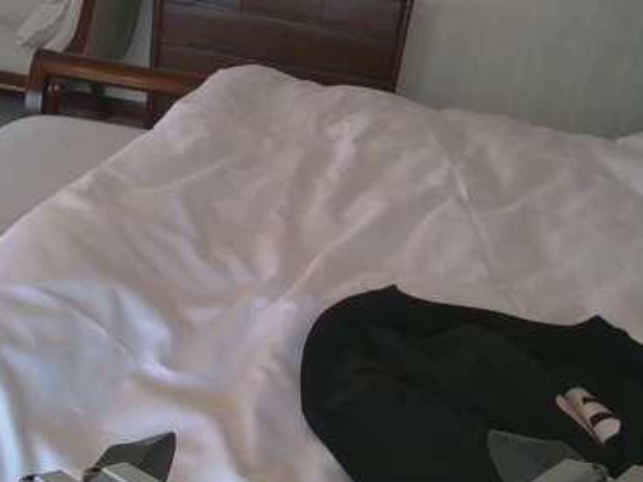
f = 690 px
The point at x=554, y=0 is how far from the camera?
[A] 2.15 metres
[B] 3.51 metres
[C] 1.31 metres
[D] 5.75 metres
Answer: [B]
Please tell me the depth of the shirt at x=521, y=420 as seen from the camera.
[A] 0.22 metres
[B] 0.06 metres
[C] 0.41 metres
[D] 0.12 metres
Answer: [C]
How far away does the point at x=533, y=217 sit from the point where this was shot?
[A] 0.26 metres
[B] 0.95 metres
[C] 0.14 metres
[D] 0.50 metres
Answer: [B]
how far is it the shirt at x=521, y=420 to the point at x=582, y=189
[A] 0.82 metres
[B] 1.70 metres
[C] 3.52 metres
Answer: [A]
